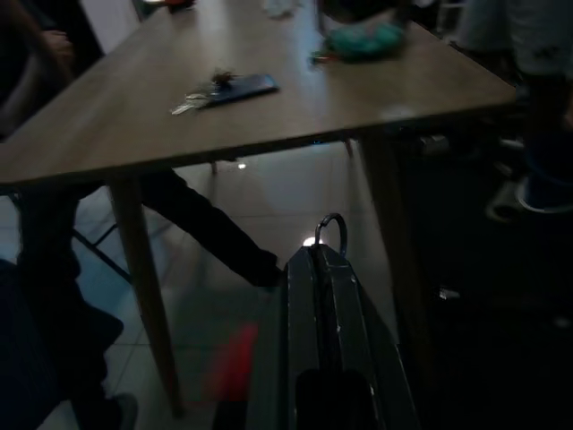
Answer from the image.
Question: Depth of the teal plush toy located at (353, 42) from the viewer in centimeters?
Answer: Estimated at 47.3cm.

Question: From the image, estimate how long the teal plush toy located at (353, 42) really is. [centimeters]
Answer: Around 10.7cm long.

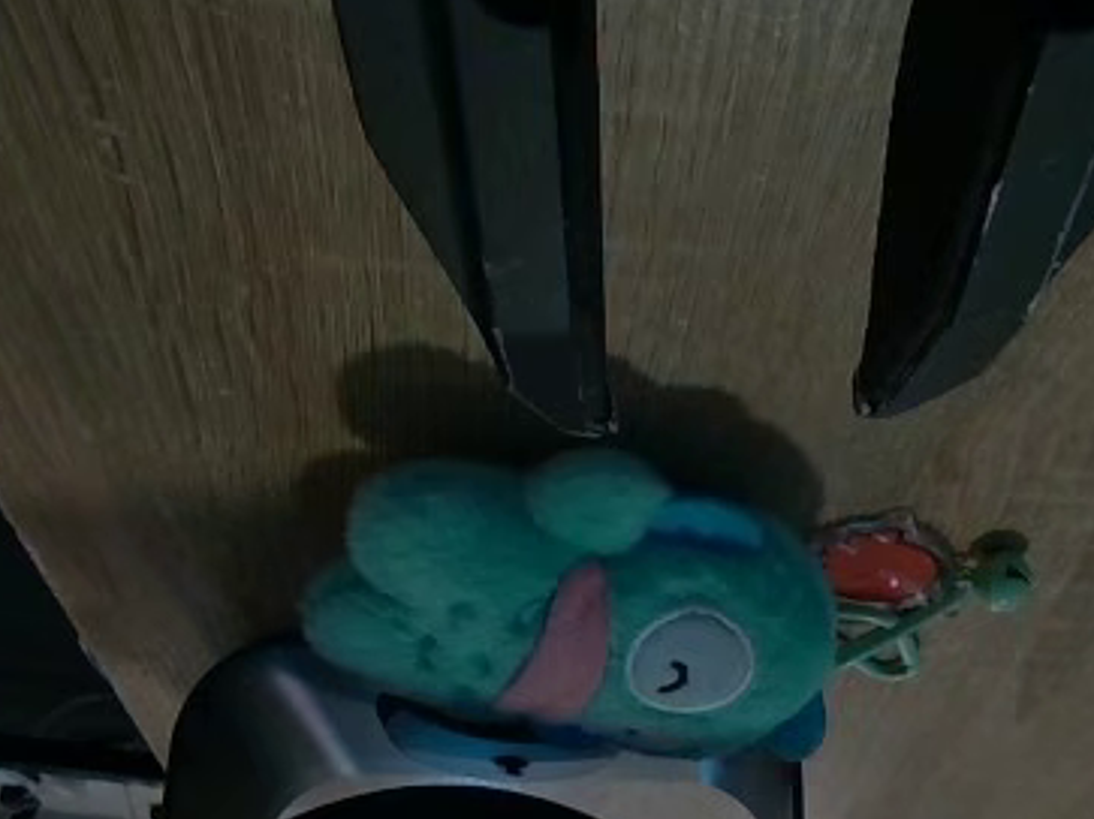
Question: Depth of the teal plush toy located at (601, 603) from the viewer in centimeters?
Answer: Estimated at 21.5cm.

